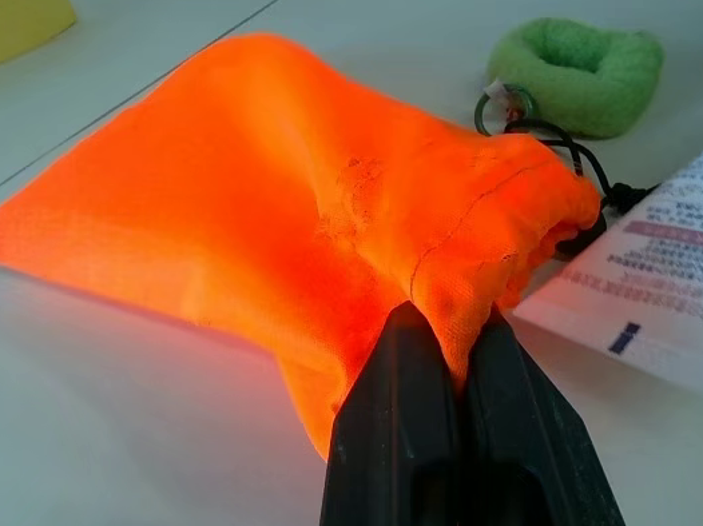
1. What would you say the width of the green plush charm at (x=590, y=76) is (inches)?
2.6 in.
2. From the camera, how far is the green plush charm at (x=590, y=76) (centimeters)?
20.4 cm.
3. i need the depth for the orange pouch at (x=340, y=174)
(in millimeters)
126 mm.
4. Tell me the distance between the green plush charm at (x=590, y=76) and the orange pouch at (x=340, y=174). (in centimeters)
13.0 cm.
